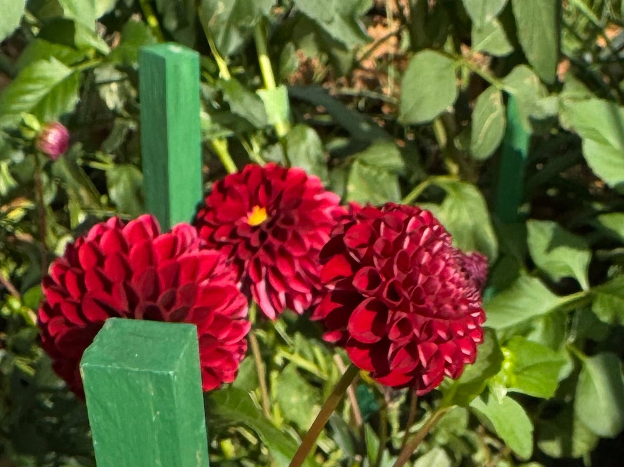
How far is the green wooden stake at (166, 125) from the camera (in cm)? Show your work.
Opposite edges: (168, 43), (172, 226)
True size ≈ 15.0 cm
Size in the image = sqrt((172 - 168)^2 + (226 - 43)^2) = 183 px
Focal length ≈ 730 px
Depth = focal length * true size / size in the image = 730 * 15.0 / 183 = 59.8 cm
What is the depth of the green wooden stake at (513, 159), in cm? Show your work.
Opposite edges: (518, 102), (503, 221)
True size ≈ 15.9 cm
Size in the image = sqrt((518 - 503)^2 + (221 - 102)^2) = 120 px
Depth = focal length * true size / size in the image = 730 * 15.9 / 120 = 96.7 cm
